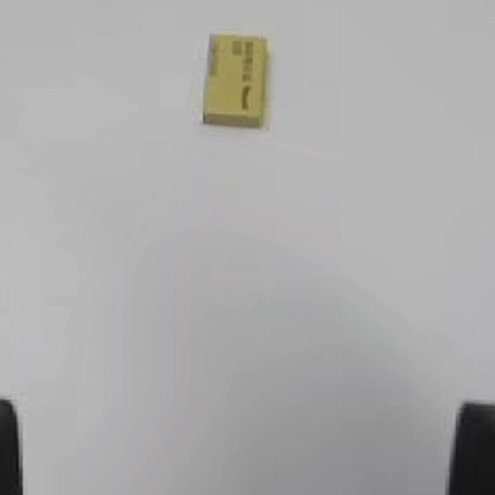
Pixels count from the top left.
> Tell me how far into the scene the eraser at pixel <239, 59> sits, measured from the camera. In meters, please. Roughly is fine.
0.36 meters.
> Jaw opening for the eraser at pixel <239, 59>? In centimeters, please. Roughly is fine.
2 centimeters.
